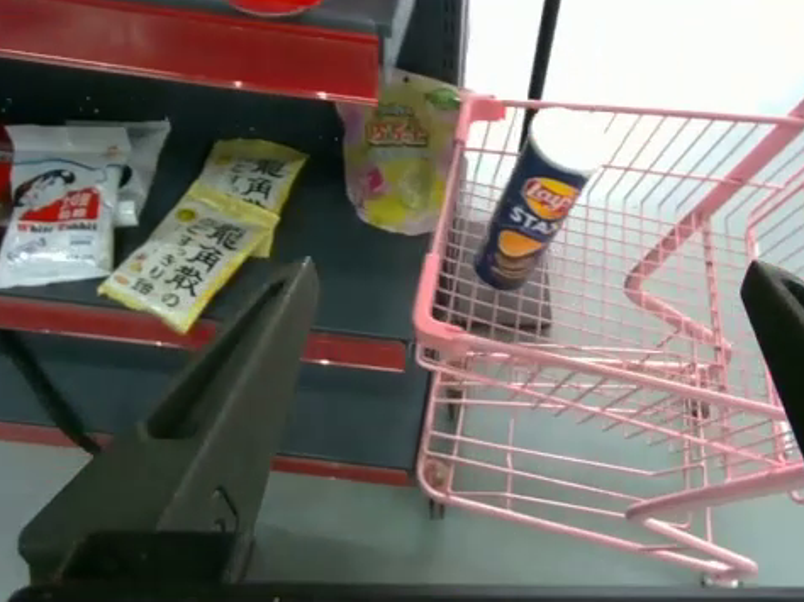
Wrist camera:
**Question:** In standard image coordinates, where y grows downward, which of the pink cart or the white lid has the larger y value?
**Answer:** the pink cart

**Question:** Consider two claims. First: the pink cart is farther from the lens than the white lid. Second: the white lid is farther from the lens than the pink cart. Which one is wrong, the first claim or the second claim?
**Answer:** the second claim

**Question:** A gripper starting at the camera moves straight at a fixed speed. Which of the pink cart or the white lid takes more time to reach?
**Answer:** the pink cart

**Question:** Scanning the photo from its left edge to its right, does the centre come before or after the pink cart?
**Answer:** before

